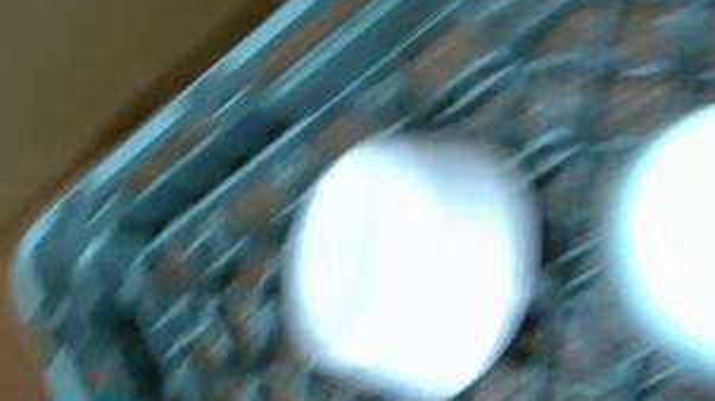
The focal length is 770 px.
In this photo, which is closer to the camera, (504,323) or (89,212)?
(504,323)

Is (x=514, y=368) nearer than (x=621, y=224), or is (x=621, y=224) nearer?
(x=621, y=224)

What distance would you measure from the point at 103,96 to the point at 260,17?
10.9 cm

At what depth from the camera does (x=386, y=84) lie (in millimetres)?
424

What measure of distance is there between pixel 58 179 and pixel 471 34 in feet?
0.984

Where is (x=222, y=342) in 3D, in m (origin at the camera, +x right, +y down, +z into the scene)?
(-0.079, 0.083, 0.443)

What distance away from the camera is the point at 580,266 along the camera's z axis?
0.378 meters

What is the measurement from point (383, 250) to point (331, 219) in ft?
0.091

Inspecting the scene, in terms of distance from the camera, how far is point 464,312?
1.038 ft

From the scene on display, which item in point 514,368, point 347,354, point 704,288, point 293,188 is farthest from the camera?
point 293,188

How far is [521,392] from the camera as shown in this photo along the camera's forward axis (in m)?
0.381

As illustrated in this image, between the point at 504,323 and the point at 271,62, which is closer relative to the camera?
the point at 504,323

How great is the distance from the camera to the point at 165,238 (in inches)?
18.22

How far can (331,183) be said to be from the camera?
0.341 metres

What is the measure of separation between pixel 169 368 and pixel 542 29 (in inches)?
11.02

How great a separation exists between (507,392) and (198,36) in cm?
26.3

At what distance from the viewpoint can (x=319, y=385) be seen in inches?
16.44

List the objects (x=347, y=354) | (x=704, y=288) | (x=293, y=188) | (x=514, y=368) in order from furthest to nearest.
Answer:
(x=293, y=188), (x=514, y=368), (x=347, y=354), (x=704, y=288)

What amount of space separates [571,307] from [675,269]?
3.55 inches

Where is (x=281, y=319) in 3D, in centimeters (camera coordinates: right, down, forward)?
(-4.4, 6.6, 43.0)

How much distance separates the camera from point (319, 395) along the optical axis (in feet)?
1.368

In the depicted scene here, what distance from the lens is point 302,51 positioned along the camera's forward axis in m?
0.379

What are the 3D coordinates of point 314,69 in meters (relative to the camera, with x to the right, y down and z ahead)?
(-0.023, -0.067, 0.393)
